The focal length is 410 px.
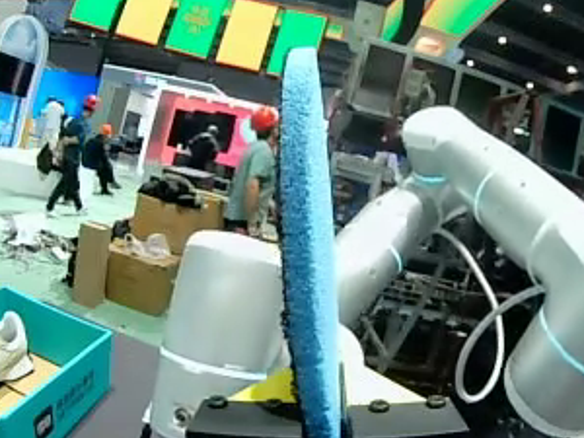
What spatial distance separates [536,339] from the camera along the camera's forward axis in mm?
303

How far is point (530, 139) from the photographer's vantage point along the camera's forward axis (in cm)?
203.0

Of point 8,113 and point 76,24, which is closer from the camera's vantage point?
point 8,113

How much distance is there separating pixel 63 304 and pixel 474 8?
5.906m

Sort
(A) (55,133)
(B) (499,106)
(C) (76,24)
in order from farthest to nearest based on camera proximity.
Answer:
(C) (76,24), (A) (55,133), (B) (499,106)

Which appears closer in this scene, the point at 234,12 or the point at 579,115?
the point at 579,115

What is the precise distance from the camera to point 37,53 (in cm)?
509.0

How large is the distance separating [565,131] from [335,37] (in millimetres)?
5383

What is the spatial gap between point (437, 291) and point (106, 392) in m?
2.033

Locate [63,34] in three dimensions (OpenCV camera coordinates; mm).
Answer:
(-4404, -3367, 6315)

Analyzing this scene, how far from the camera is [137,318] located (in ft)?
9.178

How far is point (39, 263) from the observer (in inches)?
122.43

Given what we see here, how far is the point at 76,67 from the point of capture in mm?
6518

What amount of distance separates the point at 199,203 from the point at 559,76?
669.2 cm

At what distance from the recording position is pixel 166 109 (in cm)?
670.5

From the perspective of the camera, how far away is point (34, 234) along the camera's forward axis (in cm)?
342.6

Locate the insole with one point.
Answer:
(306, 329)

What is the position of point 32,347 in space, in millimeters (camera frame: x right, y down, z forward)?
(-596, 286, 765)
